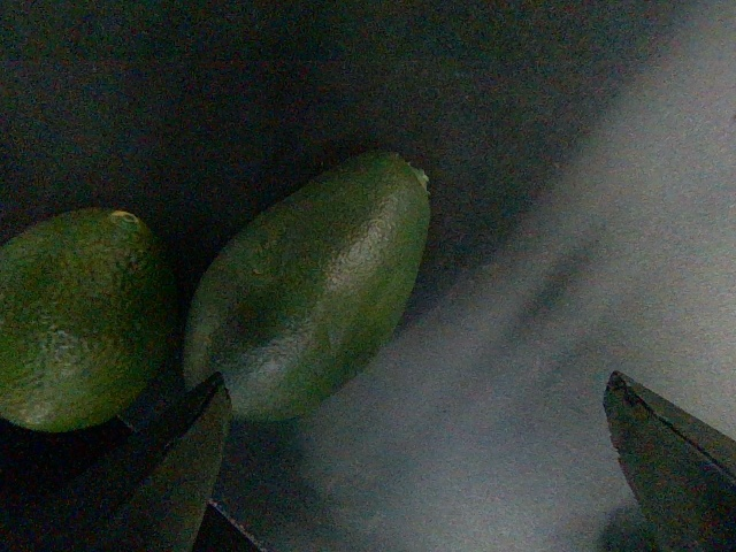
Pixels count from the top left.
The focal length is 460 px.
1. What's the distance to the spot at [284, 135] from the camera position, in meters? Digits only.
0.160
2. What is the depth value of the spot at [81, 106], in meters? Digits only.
0.181
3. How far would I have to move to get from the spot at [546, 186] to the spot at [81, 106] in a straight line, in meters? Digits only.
0.179
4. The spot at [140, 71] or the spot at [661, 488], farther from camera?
spot at [140, 71]
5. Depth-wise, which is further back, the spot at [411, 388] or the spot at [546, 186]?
spot at [411, 388]
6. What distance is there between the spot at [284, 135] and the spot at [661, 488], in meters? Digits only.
0.144
